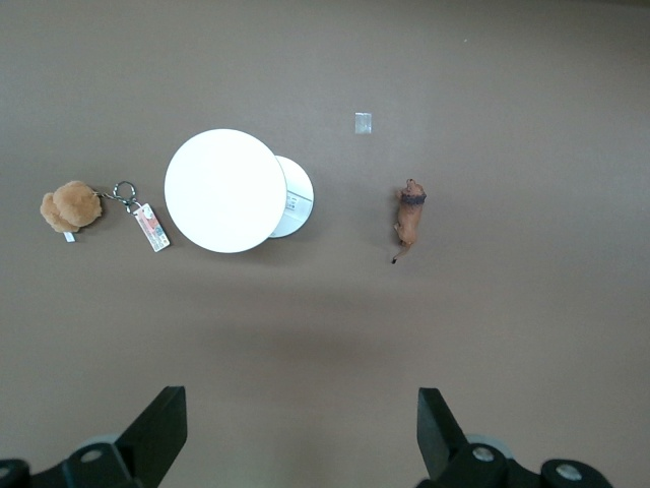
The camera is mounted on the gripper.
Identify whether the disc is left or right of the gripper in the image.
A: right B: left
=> B
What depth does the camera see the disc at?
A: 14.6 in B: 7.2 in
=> A
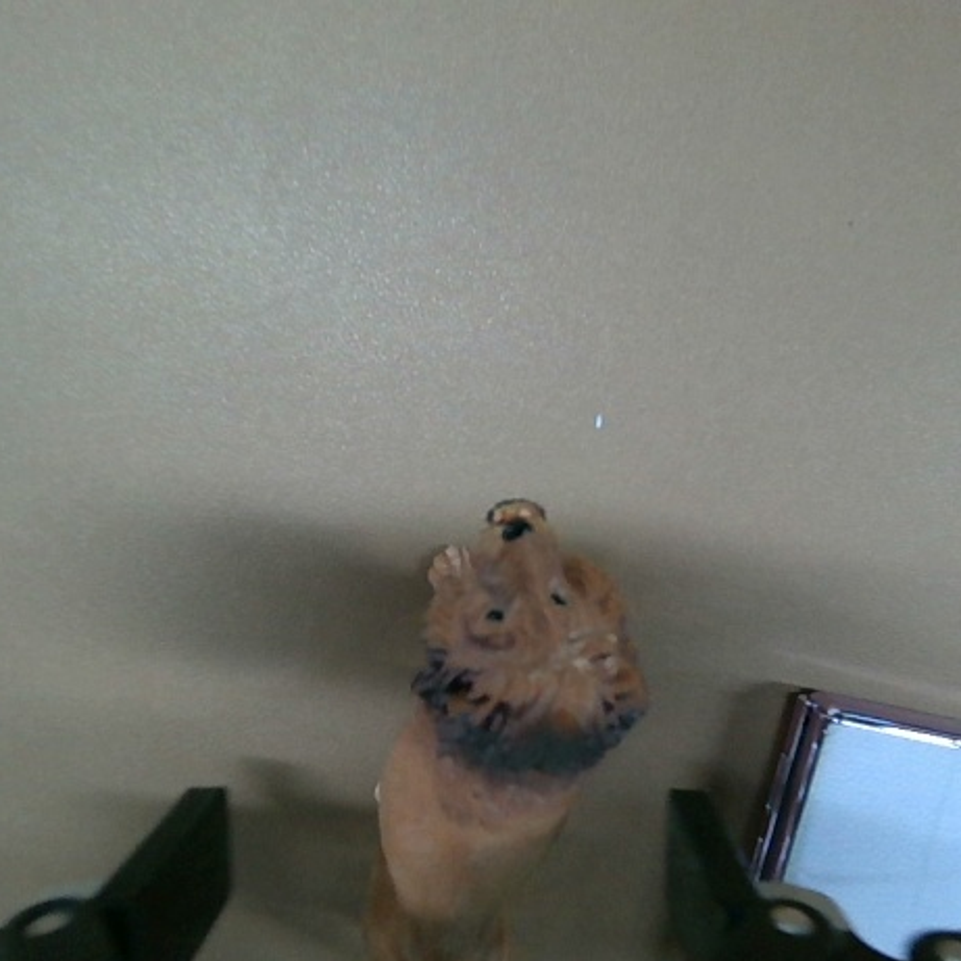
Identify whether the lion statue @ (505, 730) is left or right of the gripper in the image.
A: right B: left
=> A
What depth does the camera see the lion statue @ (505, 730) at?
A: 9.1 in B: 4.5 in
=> B
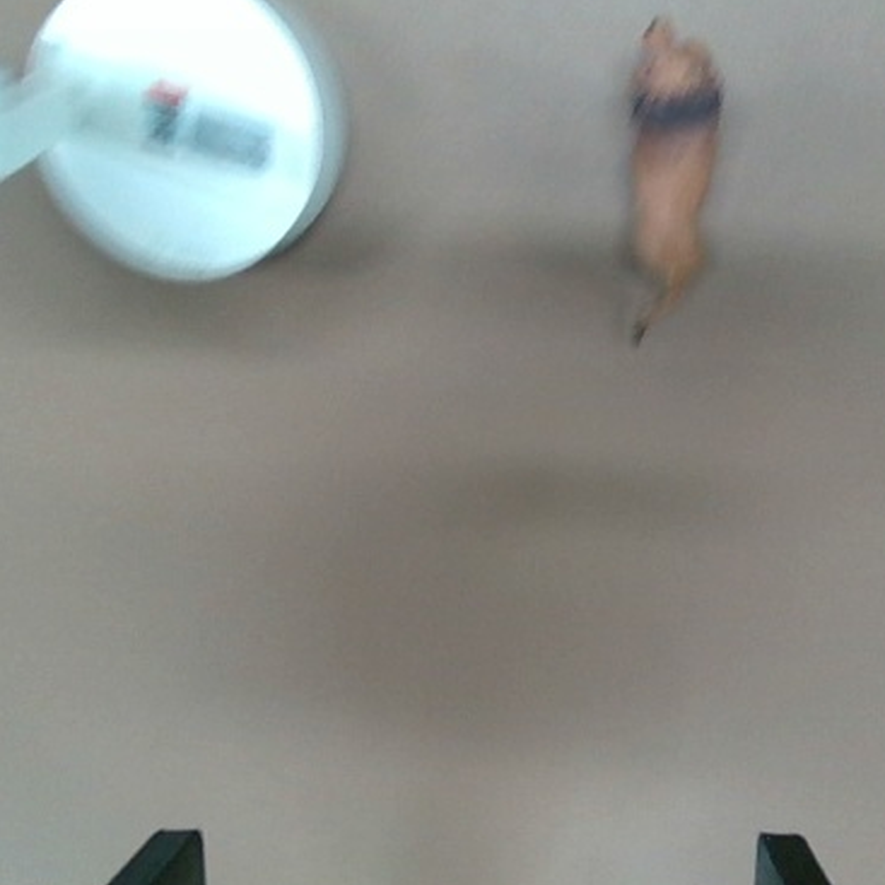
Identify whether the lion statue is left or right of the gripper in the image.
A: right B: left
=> A
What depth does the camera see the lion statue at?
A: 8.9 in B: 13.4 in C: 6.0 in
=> B
